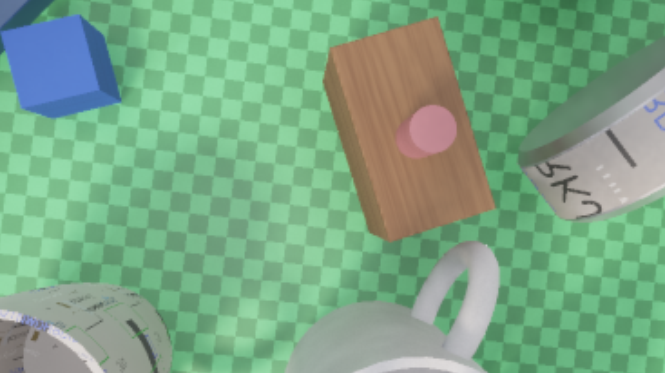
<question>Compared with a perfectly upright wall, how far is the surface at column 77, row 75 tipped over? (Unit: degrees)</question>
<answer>90</answer>
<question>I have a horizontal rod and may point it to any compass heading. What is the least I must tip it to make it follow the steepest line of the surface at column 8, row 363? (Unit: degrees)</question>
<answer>83</answer>
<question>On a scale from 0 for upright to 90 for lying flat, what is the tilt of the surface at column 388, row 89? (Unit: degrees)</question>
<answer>90</answer>
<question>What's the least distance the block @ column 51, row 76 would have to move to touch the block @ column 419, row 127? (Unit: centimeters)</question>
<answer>9</answer>
